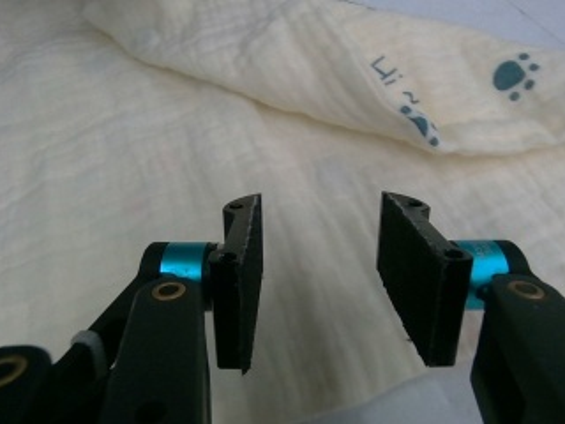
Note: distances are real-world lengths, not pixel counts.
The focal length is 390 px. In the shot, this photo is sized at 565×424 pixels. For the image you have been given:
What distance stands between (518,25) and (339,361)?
0.539 feet

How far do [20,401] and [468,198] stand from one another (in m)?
0.132

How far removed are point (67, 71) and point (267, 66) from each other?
104 mm

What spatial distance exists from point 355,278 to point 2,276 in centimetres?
12.4

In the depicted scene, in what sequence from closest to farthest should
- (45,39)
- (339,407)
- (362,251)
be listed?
(339,407) < (362,251) < (45,39)

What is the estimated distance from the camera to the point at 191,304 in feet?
0.214

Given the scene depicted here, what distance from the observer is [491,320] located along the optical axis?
6.2cm

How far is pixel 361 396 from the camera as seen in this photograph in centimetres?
10.8

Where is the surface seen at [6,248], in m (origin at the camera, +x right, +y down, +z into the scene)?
(-0.102, 0.013, 0.141)

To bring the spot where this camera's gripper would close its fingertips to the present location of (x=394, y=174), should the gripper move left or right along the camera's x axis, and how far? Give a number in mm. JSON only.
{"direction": "right", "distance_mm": 32}

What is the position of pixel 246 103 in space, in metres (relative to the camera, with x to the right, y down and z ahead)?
(-0.015, -0.046, 0.163)

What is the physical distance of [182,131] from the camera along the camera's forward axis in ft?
0.520

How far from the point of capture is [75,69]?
183mm

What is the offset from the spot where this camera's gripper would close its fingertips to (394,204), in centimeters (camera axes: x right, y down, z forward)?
(1.6, -0.8, -2.9)

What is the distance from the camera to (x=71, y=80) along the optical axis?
7.09 inches

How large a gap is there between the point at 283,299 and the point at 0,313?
0.096m

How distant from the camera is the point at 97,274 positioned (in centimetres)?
13.2

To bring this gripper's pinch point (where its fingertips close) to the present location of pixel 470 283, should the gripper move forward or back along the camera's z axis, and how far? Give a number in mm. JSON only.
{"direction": "back", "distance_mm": 44}

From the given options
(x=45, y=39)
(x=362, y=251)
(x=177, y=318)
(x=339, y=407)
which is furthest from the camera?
(x=45, y=39)

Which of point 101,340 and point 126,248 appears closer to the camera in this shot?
point 101,340

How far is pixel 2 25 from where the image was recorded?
206 millimetres

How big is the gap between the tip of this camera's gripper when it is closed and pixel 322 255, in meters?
0.018

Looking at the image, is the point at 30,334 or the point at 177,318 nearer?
the point at 177,318

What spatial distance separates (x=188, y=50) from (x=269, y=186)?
7.7 cm

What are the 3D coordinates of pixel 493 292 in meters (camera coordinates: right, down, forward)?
(0.035, 0.013, 0.063)

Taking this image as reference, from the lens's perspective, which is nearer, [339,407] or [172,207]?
[339,407]

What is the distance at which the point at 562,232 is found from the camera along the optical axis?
0.124 m
